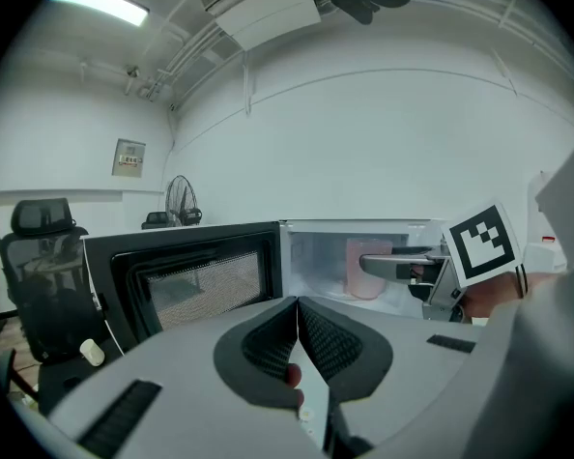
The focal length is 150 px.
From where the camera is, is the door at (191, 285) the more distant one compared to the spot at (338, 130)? Nope
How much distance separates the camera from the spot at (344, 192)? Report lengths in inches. Approx. 34.8 inches
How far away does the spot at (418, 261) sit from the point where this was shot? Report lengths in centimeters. Approx. 12.5 centimeters
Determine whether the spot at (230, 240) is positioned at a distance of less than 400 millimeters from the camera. Yep
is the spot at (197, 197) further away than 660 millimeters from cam Yep
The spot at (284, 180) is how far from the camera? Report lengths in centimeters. Approx. 105.7 centimeters
